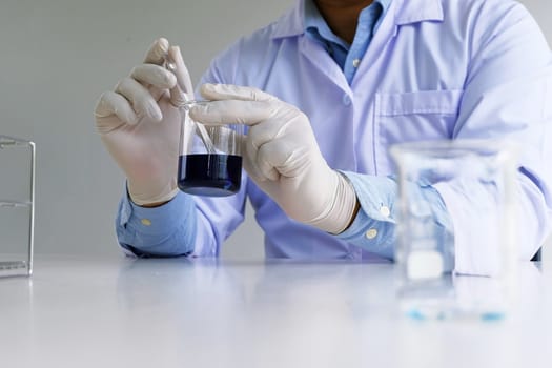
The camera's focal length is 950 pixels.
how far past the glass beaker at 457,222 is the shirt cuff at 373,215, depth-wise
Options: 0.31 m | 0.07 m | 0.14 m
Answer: 0.31 m
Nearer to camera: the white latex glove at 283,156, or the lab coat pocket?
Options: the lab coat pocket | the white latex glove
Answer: the white latex glove
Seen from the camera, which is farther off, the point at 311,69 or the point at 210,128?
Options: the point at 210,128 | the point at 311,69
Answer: the point at 311,69
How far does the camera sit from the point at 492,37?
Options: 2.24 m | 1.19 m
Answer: 1.19 m
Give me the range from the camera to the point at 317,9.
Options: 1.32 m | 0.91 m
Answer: 1.32 m
